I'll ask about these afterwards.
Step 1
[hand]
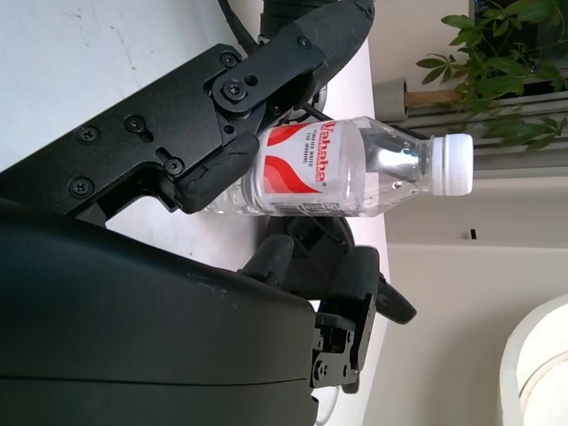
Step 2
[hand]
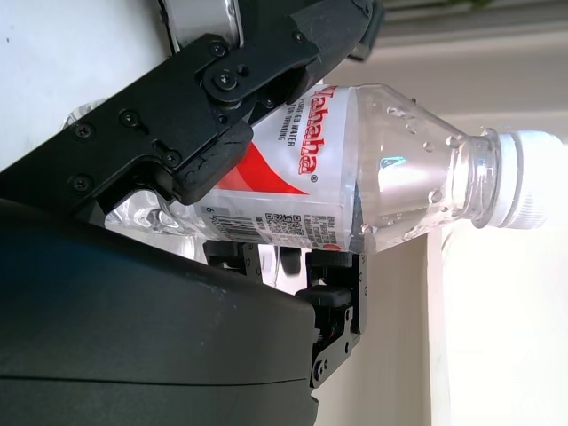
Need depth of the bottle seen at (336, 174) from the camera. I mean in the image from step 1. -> 18.1 cm.
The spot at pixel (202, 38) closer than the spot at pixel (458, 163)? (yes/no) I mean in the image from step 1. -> No.
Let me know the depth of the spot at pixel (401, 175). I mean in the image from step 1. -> 18.2 cm.
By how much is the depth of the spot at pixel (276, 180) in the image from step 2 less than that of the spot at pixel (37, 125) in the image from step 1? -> 5.3 cm.
